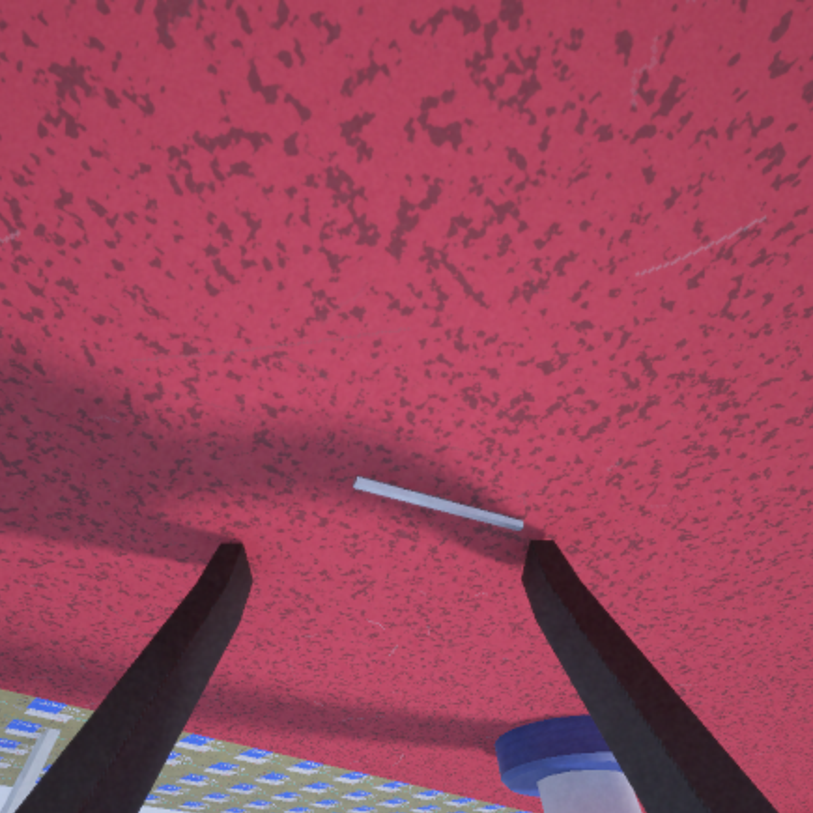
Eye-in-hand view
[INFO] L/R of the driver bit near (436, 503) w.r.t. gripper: right
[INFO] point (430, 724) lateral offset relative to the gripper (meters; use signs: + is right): +0.028
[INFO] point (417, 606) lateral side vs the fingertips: right
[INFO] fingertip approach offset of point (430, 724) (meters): 0.026
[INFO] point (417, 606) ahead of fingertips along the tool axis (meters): 0.008
